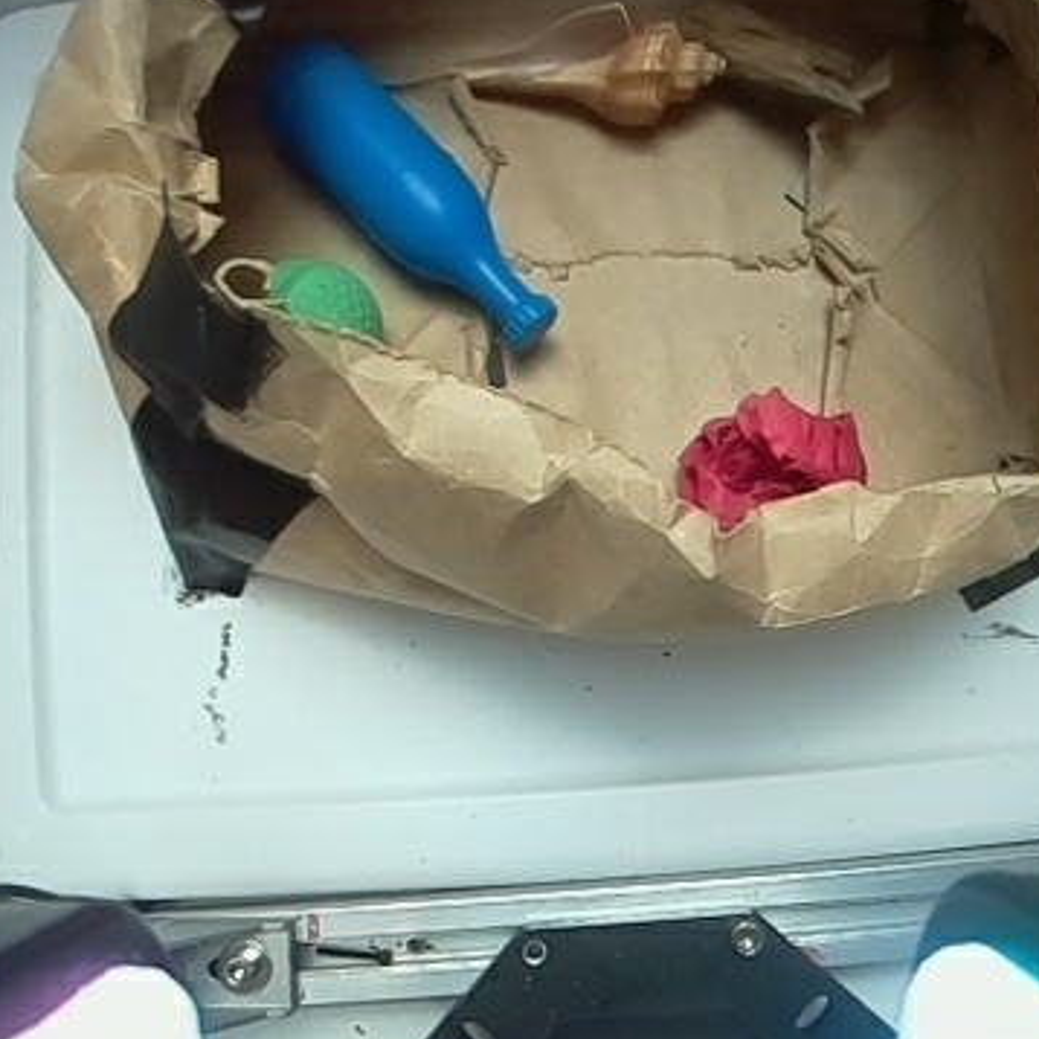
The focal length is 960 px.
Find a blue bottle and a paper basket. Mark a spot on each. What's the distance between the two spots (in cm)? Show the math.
Blue bottle: at (401, 192), depth ~ 27.4 cm
Paper basket: at (599, 535), depth ~ 18.4 cm
Gap across the image ~ 11.9 cm
Depth gap = 27.4 - 18.4 = 9.0 cm
Straight-line distance = sqrt(gap across the image**2 + depth gap**2) = sqrt(11.9**2 + 9.0**2) = 14.9 cm
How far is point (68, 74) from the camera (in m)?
0.208
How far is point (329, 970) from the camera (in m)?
0.297
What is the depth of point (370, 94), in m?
0.280
